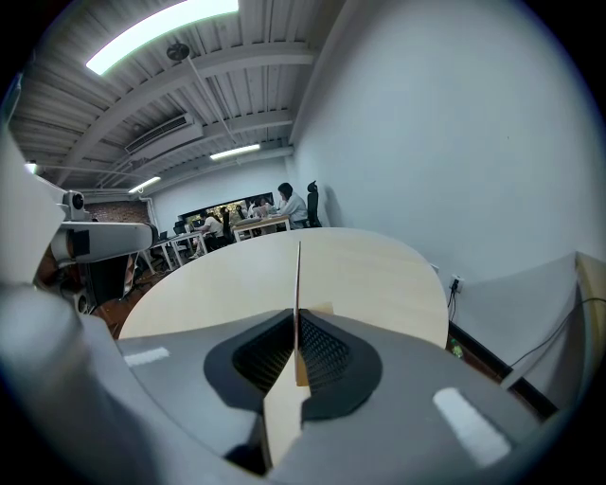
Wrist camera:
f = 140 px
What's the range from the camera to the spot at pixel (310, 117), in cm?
It's 183.6 centimeters away.
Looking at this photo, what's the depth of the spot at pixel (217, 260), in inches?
That's 24.4 inches.
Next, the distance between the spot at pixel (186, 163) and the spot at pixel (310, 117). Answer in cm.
approx 363.0 centimeters
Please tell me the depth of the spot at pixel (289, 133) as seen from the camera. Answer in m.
Looks like 3.002 meters.
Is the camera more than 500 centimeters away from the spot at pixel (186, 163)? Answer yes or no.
no
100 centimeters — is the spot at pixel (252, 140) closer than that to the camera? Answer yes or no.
no
